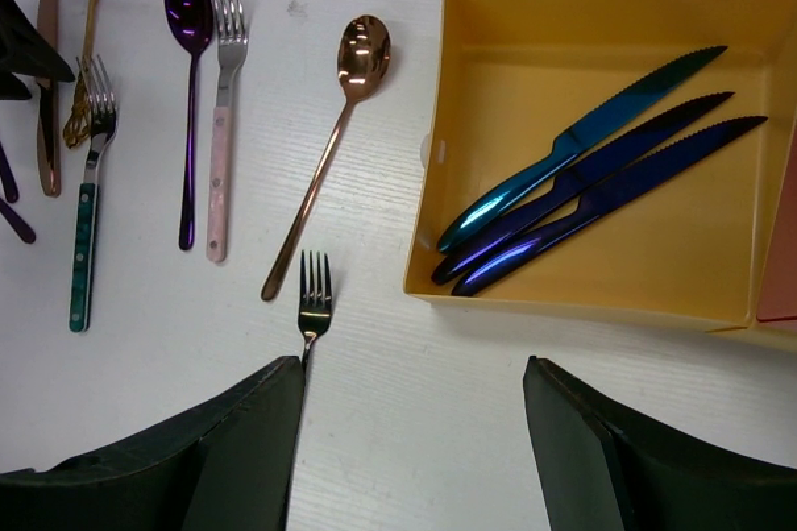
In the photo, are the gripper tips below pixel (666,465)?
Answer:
no
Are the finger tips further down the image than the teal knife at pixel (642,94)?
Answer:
yes
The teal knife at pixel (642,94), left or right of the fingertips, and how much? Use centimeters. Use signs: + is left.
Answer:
-14.4
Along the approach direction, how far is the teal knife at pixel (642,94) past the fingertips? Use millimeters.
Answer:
227
